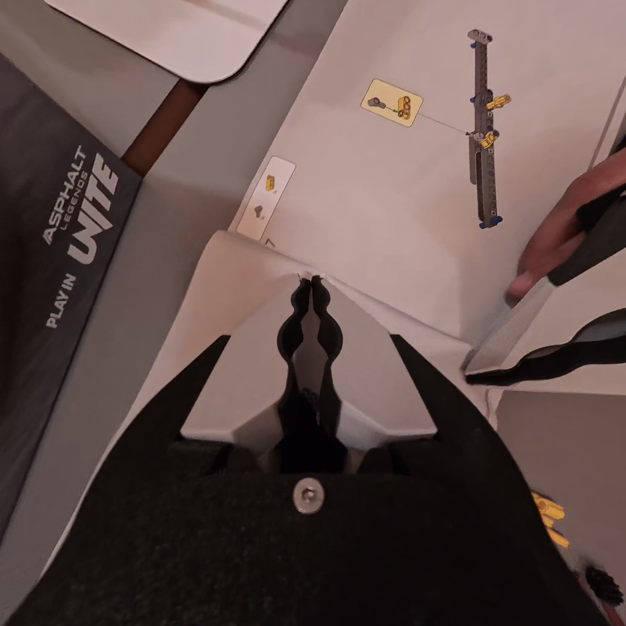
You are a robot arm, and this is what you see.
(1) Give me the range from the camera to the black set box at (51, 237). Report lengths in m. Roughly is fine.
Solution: 0.13
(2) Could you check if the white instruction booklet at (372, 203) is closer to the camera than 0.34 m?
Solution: yep
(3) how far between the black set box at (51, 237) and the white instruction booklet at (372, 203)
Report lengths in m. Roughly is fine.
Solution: 0.17
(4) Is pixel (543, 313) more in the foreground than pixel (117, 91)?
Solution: yep
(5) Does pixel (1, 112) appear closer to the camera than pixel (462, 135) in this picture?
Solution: yep
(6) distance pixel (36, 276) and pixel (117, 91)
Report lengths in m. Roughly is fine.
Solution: 0.14
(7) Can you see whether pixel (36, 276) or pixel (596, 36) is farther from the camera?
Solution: pixel (596, 36)
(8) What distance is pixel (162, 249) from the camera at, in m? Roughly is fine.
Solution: 0.16
